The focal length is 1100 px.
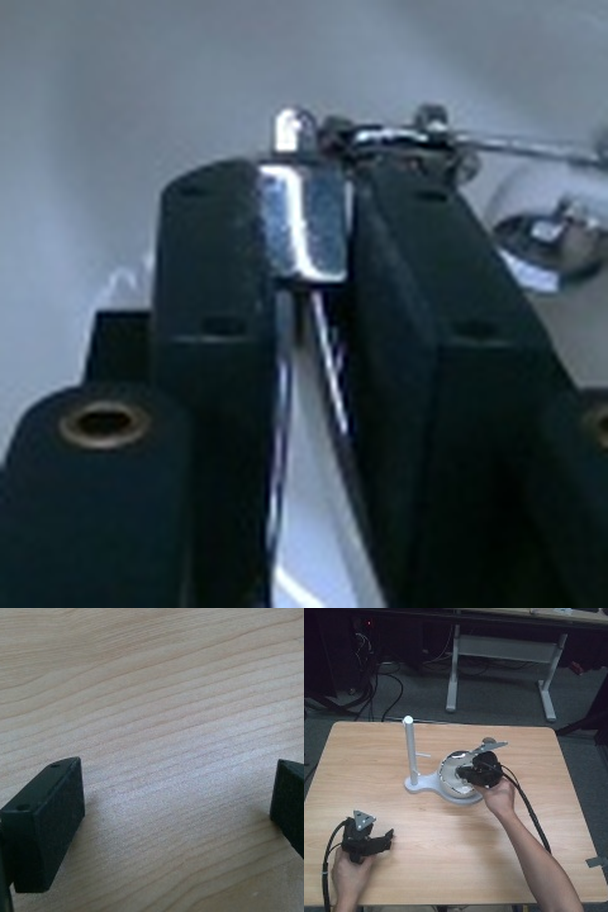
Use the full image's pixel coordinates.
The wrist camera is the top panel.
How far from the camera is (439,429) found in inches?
3.15

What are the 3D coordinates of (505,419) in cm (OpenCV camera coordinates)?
(1.4, 0.8, 8.0)

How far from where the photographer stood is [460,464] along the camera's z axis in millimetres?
81

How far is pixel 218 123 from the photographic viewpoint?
160 millimetres

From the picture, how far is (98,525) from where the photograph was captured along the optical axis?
0.208 ft

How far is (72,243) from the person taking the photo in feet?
0.522

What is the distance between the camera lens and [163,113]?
0.521 feet

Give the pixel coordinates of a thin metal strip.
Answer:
[309, 218]

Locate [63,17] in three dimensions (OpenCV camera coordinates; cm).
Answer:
(-3.1, -3.7, 13.8)

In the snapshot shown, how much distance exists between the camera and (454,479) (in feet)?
0.268

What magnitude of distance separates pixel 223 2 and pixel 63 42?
0.076ft

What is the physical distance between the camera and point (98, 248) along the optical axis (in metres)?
0.162
